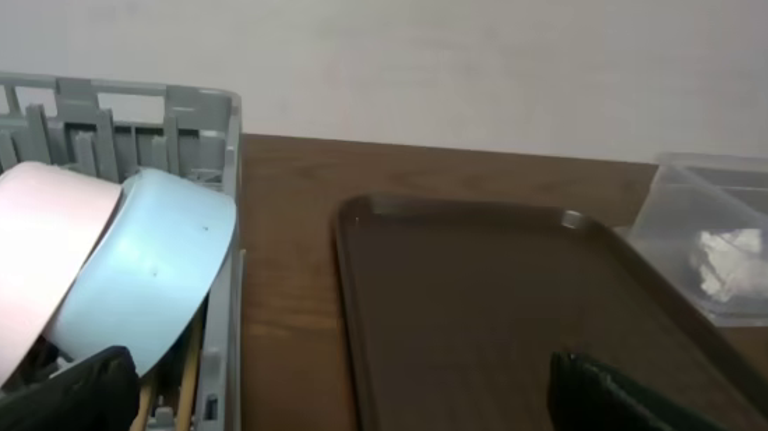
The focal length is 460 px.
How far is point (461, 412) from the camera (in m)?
0.283
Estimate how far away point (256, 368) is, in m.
0.293
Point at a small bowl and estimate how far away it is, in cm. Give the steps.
Pixel: (145, 279)
Edges: (96, 248), (200, 304)
Span in the image = √((200 − 96)² + (304 − 248)²) = 118 px
True span ≈ 5.0 cm
Distance = focal length × true span ÷ span in the image = 460 × 5.0 ÷ 118 = 19.5 cm
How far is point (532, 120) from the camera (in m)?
0.633
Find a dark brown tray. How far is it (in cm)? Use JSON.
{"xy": [490, 283], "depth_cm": 39.4}
